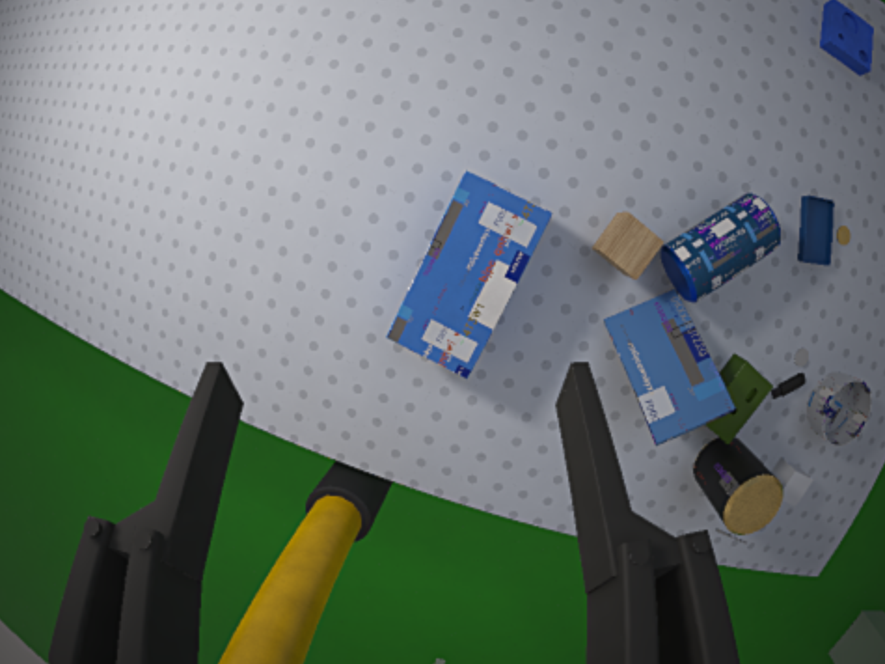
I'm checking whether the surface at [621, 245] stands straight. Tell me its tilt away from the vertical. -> 89°.
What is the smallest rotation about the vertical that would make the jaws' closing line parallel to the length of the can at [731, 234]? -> 31°.
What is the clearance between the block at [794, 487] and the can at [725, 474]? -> 5.1 cm.
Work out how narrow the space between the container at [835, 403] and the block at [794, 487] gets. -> 4.8 cm.
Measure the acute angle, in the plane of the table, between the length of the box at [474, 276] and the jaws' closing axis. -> 64°.
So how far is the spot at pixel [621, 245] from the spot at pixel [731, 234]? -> 11.3 cm.
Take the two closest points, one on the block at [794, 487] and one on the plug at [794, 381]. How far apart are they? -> 8.9 cm.
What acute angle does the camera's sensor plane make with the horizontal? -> 15°.
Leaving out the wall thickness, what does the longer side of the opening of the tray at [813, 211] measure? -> 7.4 cm.
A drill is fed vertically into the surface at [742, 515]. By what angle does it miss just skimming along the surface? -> 90°.
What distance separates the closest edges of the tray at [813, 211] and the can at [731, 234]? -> 6.0 cm.
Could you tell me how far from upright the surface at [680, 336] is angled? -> 49°.
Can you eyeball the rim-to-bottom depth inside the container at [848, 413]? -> 3.7 cm.
